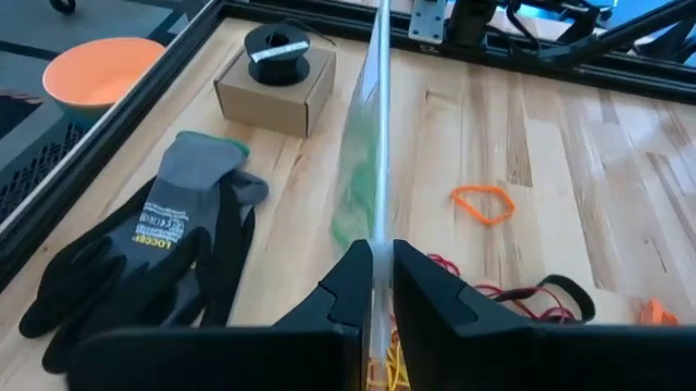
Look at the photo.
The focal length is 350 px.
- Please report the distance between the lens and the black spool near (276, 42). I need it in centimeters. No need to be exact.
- 37cm
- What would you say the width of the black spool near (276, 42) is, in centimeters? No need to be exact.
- 5cm
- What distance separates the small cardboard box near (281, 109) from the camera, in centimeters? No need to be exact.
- 38cm
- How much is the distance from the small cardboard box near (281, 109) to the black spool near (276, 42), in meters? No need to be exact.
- 0.07m
